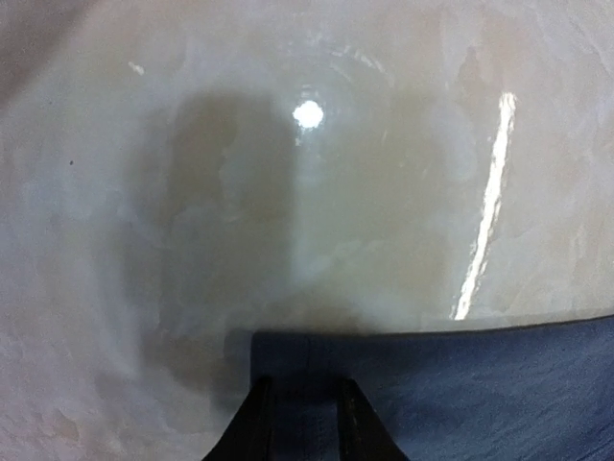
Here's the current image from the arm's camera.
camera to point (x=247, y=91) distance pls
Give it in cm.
About 7.9 cm.

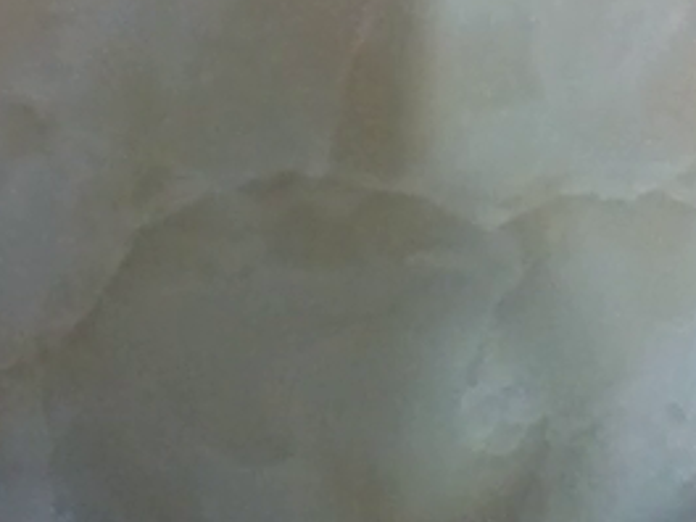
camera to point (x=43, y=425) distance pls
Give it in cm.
About 8.1 cm.

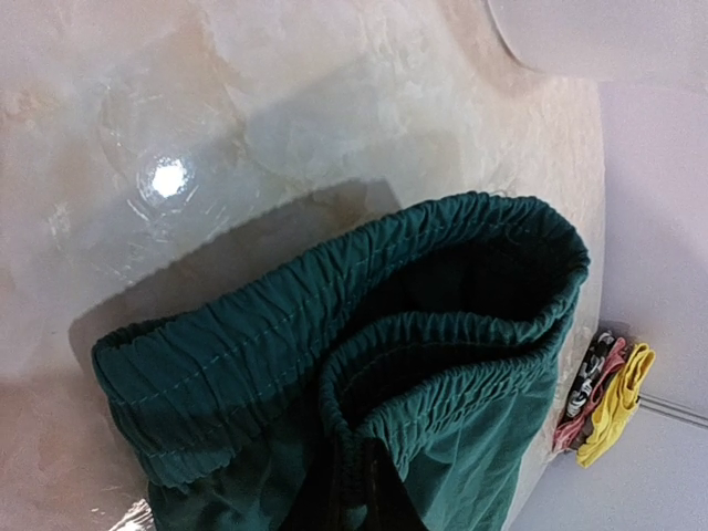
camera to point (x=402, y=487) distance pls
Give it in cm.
About 6.8 cm.

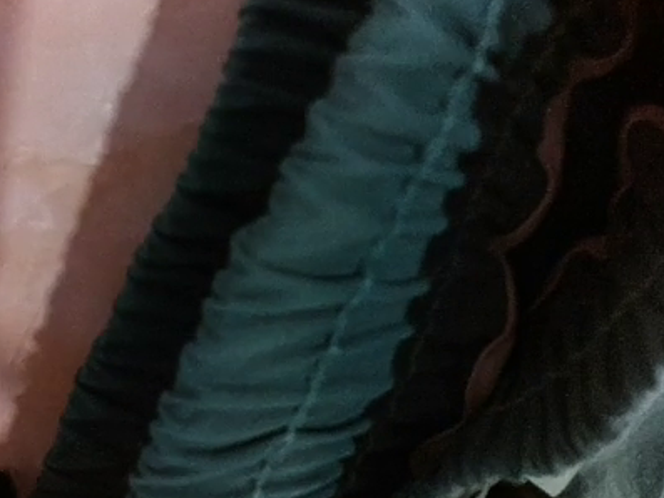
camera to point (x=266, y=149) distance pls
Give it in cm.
About 7.9 cm.

